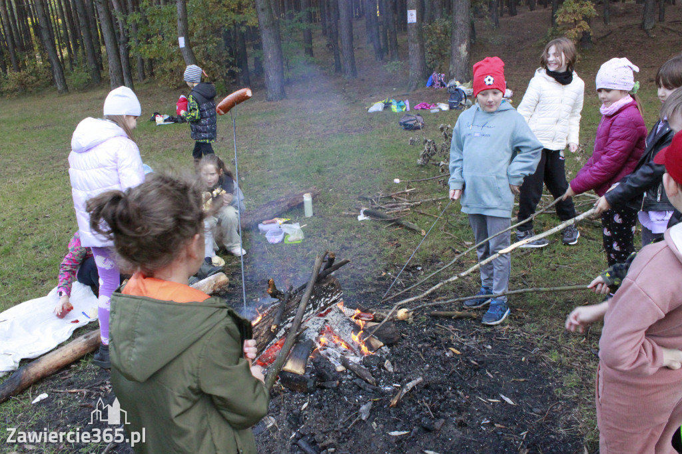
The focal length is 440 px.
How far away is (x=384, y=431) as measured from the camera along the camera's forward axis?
280 cm

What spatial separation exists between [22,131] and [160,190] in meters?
16.9

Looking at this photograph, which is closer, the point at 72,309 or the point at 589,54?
the point at 72,309

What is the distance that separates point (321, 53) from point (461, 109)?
50.8 ft

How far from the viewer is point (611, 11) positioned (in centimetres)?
2220

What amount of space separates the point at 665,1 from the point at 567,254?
85.9 feet

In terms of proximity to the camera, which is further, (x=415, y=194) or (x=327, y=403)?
(x=415, y=194)

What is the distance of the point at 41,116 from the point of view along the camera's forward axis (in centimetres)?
1783

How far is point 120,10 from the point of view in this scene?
19.8m

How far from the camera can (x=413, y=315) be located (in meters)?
3.96

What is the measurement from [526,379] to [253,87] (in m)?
19.8

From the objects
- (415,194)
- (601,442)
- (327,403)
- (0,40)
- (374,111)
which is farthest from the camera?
(0,40)

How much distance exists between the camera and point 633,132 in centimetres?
371

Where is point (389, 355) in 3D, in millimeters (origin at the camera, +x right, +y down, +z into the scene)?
(371, 991, 3414)

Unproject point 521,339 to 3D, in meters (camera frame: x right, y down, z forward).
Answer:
(1.46, 0.91, 3.60)

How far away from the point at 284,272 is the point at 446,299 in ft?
5.83

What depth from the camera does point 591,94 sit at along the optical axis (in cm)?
1268

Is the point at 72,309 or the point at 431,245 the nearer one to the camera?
the point at 72,309

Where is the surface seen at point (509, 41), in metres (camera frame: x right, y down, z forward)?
(8.04, -8.83, 21.14)

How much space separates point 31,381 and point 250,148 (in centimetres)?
779

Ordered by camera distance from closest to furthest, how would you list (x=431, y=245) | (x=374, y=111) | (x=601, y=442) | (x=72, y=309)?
(x=601, y=442) < (x=72, y=309) < (x=431, y=245) < (x=374, y=111)

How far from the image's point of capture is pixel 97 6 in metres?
16.6

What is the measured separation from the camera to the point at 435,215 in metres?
6.03
